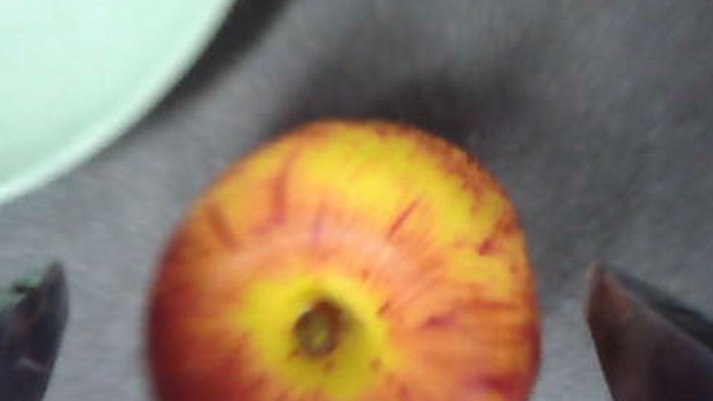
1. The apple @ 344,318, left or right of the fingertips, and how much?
About 0.2 cm to the right, I think.
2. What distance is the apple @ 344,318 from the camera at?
It's roughly 11.8 cm from the lens.
